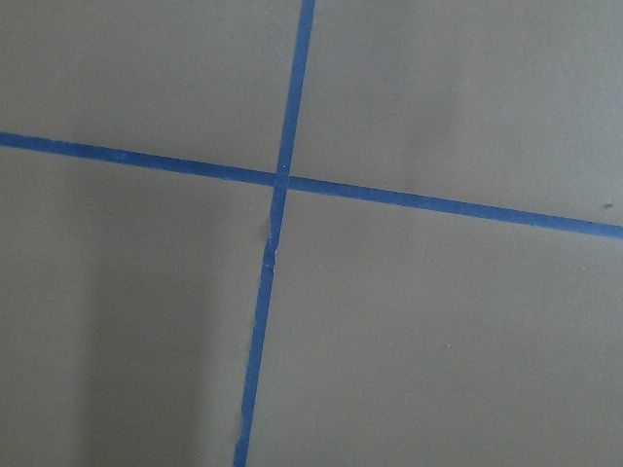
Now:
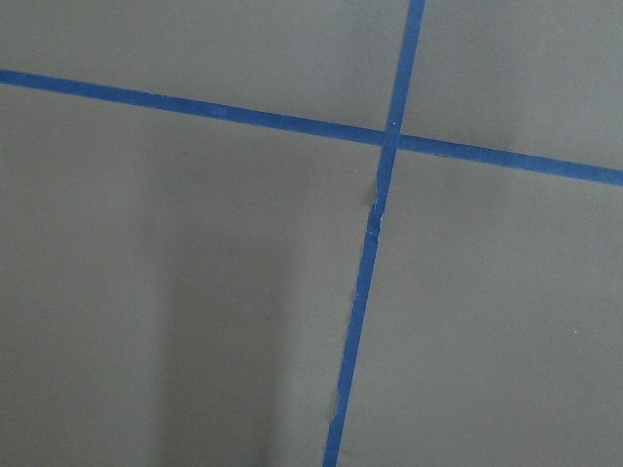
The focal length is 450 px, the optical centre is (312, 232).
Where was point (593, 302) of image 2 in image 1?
[461, 317]
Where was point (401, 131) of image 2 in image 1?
[290, 173]
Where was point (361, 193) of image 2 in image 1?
[257, 229]
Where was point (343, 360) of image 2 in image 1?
[245, 384]
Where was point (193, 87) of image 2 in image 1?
[94, 133]
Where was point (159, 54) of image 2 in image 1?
[59, 103]
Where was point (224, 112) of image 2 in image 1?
[125, 157]
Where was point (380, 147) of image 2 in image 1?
[272, 187]
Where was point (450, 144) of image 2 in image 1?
[333, 184]
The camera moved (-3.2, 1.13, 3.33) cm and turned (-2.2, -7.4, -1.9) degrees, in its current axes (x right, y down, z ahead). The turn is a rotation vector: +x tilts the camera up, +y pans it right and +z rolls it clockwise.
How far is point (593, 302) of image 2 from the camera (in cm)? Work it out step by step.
Same point in image 1: (461, 317)
Lens distortion: small
With the camera's turn undone = (461, 317) rotated by (2.2, 7.4, 1.9) degrees = (525, 309)
Parallax in x = 525 − 593 = -68 px
Pixels from centre = 525 − 312 = 213 px
Depth = (focal length × move right − pixels from centre × move ahead) ÷ parallax = (450 × (-3.2) − 213 × 3.33) ÷ (-68) = (-1440 − 709.29) ÷ (-68) = -2149.29 ÷ (-68) = 31.6 cm
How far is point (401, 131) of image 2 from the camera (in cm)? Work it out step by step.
Same point in image 1: (290, 173)
Lens distortion: small
With the camera's turn undone = (290, 173) rotated by (2.2, 7.4, 1.9) degrees = (351, 155)
Parallax in x = 351 − 401 = -50 px
Pixels from centre = 351 − 312 = 39 px
Depth = (focal length × move right − pixels from centre × move ahead) ÷ parallax = (450 × (-3.2) − 39 × 3.33) ÷ (-50) = (-1440 − 129.87) ÷ (-50) = -1569.87 ÷ (-50) = 31.4 cm
